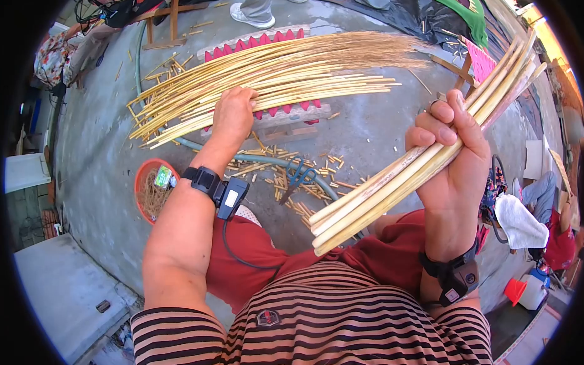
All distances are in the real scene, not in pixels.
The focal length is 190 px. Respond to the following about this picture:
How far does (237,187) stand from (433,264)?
29.1cm

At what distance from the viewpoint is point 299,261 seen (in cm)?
38.4

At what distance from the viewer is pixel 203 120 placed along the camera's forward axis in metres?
0.386

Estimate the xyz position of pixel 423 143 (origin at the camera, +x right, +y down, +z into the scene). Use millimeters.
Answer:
(106, -31, 126)

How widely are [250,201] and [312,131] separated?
333 mm

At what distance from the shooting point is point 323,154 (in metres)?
0.672

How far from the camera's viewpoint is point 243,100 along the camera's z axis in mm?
300

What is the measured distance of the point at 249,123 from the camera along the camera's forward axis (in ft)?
1.038

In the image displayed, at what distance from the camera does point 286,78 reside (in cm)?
36.4

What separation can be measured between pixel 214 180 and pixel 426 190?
10.69 inches

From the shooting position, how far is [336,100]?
25.69 inches

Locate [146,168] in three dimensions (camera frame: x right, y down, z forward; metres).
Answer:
(-0.595, -0.055, 0.619)

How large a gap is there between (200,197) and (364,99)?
0.657 m

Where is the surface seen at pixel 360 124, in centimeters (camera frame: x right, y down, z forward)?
(25.0, -21.5, 65.8)

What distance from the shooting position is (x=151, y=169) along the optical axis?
63.3 cm

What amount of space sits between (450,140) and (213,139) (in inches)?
12.20

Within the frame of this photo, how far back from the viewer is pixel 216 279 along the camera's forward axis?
30.8cm
